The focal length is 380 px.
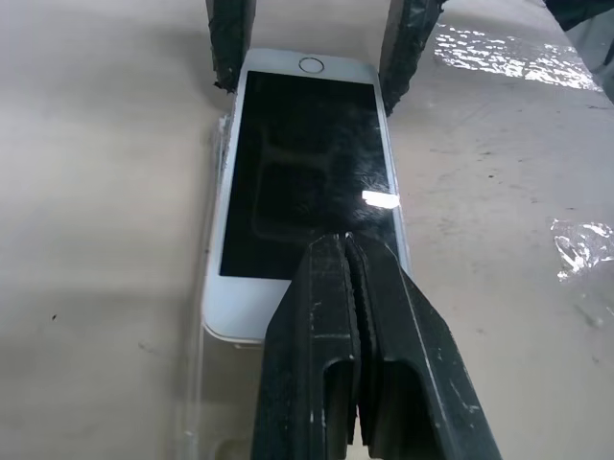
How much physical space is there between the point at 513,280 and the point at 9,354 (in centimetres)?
14.0

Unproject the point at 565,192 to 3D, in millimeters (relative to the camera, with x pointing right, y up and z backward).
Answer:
(100, 15, -145)

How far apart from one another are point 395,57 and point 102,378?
13.3cm

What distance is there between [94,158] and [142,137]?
1.7 cm

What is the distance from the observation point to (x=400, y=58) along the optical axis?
0.436ft

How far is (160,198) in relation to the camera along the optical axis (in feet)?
0.39

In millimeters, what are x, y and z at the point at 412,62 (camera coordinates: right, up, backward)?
(37, 60, -133)

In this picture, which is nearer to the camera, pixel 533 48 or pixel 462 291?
pixel 462 291

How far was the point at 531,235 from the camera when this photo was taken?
0.13 meters

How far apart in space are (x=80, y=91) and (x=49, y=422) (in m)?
0.11

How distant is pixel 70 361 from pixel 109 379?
0.01 meters

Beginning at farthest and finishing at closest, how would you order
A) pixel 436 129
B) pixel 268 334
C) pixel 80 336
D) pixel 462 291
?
1. pixel 436 129
2. pixel 462 291
3. pixel 80 336
4. pixel 268 334

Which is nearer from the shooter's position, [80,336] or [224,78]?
[80,336]

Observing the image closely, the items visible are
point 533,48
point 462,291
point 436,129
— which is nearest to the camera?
point 462,291

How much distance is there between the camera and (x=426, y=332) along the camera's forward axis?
62 millimetres

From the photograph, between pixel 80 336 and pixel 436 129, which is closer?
pixel 80 336

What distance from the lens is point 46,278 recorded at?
0.325 feet

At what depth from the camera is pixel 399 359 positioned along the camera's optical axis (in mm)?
57

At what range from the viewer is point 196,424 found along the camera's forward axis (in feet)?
0.28

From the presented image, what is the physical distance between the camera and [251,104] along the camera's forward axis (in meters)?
0.13

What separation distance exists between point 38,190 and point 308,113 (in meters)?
0.09

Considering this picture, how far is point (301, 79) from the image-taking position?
0.14 metres

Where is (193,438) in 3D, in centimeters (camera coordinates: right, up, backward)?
(-2.6, -4.7, -8.4)
